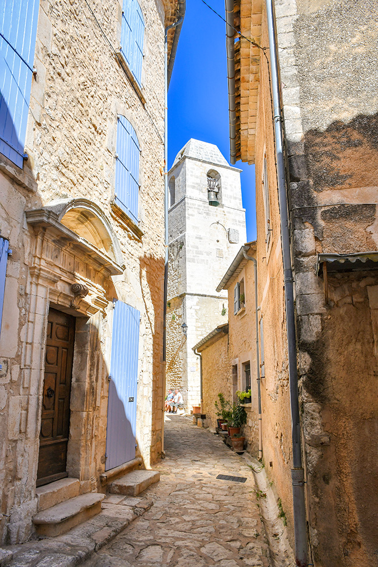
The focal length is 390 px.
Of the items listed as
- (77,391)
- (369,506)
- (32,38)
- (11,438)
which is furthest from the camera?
(77,391)

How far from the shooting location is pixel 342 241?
121 inches

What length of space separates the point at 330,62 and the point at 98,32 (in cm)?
346

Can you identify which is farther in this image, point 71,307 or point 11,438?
point 71,307

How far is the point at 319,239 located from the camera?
3115 mm

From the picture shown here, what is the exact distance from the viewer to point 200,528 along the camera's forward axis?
3.95 m

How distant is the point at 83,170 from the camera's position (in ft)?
15.6

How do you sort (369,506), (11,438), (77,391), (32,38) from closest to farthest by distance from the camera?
(369,506) < (11,438) < (32,38) < (77,391)

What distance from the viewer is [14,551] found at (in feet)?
9.44

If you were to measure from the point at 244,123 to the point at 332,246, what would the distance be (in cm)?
523

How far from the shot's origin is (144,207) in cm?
706

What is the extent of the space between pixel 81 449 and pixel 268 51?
4965 millimetres

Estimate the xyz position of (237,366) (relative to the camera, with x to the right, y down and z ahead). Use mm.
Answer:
(1285, 2215, 10500)

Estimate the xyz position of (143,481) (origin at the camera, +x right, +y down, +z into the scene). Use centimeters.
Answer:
(-59, 254, 506)

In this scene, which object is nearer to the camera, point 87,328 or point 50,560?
point 50,560

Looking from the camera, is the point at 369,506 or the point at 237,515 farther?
the point at 237,515

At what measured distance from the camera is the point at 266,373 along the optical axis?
20.5ft

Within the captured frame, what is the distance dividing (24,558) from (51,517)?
0.46m

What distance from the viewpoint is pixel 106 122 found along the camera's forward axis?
5.53 m

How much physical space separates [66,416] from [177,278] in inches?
662

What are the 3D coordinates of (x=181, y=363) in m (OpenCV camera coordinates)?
(-0.39, 3.95, 19.53)

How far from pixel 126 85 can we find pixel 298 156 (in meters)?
4.25

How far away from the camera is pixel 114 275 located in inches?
210
